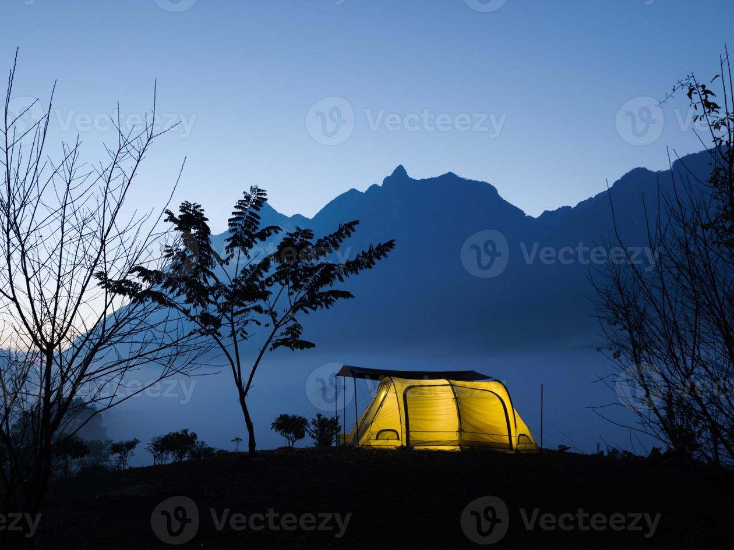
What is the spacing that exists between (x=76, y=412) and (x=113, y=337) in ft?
2.27

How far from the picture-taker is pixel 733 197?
178 inches

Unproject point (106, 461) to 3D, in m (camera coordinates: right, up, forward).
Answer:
(-32.63, -23.31, 63.54)

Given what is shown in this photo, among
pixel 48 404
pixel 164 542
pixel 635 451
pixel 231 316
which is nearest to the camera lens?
pixel 48 404

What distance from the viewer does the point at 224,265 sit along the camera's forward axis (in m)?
14.7

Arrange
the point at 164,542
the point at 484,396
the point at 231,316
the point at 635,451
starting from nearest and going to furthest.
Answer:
the point at 164,542 < the point at 635,451 < the point at 231,316 < the point at 484,396

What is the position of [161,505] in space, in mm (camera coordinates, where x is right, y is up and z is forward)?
(-3784, -4234, 9323)

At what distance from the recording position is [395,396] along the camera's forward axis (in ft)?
54.7

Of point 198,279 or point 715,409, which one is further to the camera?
point 198,279

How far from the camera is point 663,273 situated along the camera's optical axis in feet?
17.1

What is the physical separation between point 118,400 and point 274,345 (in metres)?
10.1

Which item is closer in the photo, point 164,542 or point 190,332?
point 190,332

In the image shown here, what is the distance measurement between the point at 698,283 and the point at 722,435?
4.49ft

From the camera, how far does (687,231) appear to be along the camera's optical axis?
5.02m

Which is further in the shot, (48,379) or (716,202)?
(716,202)

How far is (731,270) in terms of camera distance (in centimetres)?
474

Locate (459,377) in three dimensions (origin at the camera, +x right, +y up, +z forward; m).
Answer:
(3.58, -3.96, 19.52)

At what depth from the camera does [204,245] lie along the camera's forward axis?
46.3ft

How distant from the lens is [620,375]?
5.81 m

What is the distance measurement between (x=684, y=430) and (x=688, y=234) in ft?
6.53

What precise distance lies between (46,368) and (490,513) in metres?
7.71

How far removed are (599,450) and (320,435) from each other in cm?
1567

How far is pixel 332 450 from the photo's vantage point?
50.9 ft
